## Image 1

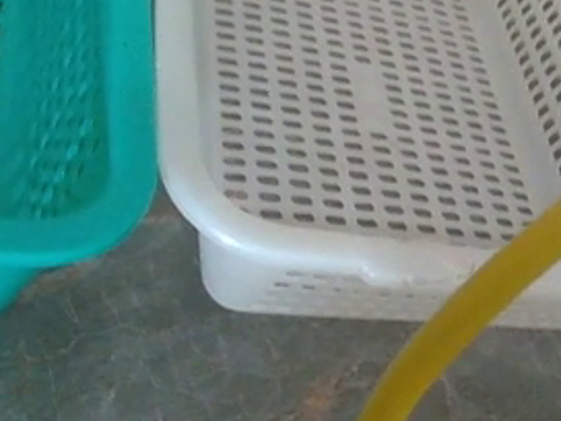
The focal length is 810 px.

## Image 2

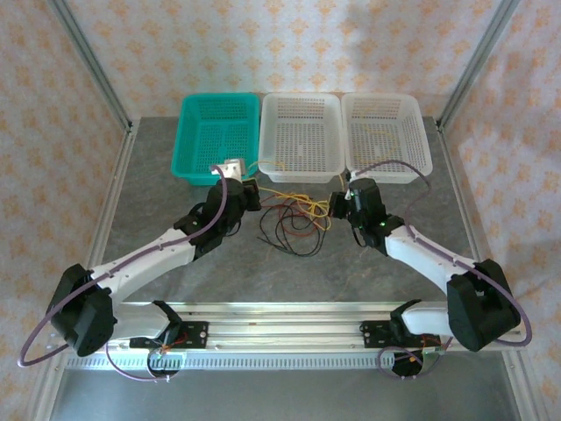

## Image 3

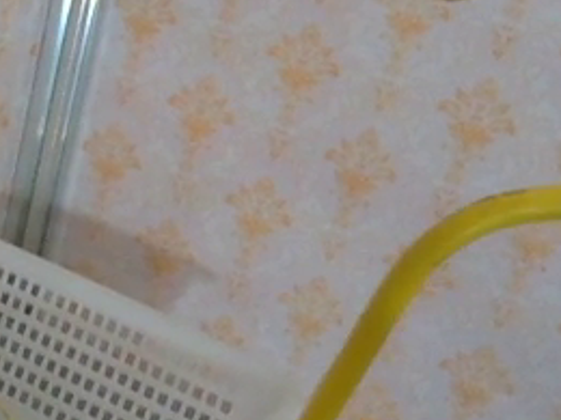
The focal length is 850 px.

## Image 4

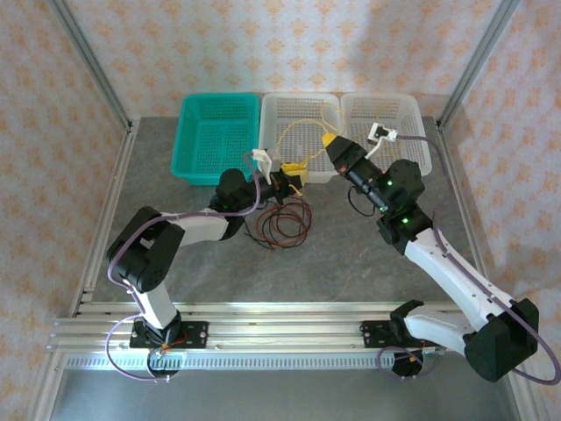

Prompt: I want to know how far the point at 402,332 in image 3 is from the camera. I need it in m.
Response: 0.668

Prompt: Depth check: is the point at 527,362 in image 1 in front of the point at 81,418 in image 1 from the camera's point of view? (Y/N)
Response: N.

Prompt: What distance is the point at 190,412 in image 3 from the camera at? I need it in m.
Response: 0.524

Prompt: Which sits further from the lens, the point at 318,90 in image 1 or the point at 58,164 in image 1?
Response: point at 318,90 in image 1

